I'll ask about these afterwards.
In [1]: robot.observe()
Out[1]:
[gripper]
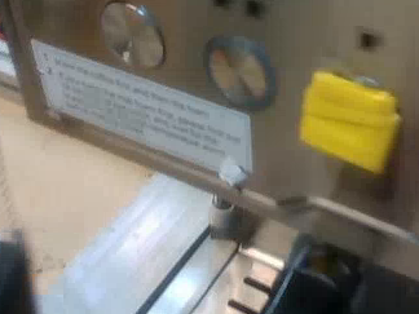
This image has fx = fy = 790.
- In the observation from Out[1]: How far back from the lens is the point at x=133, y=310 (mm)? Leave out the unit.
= 405
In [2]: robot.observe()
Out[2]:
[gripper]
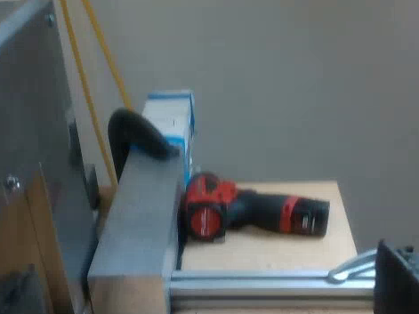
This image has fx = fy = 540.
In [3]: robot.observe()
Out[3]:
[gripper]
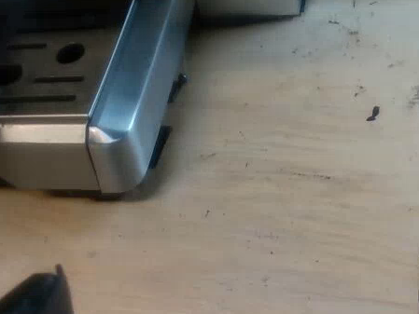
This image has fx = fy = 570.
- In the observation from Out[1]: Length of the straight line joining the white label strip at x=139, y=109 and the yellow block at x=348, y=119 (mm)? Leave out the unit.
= 66
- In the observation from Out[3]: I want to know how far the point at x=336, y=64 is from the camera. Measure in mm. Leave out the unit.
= 393
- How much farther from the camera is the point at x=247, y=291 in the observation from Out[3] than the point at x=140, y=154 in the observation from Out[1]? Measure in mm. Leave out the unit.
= 74
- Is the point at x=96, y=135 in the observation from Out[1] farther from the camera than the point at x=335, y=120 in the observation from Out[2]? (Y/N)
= N
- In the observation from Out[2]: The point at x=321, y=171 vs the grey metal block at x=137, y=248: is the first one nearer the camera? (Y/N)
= N
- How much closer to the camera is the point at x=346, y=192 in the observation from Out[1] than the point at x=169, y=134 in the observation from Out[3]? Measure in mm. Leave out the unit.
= 196
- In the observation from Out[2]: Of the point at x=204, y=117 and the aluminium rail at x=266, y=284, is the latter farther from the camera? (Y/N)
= N
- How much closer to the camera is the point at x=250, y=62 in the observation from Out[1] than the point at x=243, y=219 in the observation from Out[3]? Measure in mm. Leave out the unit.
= 150
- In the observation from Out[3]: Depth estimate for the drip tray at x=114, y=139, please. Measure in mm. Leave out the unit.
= 323
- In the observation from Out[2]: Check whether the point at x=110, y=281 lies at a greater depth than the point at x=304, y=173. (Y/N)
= N
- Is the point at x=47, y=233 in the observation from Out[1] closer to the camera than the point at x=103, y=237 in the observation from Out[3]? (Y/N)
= N
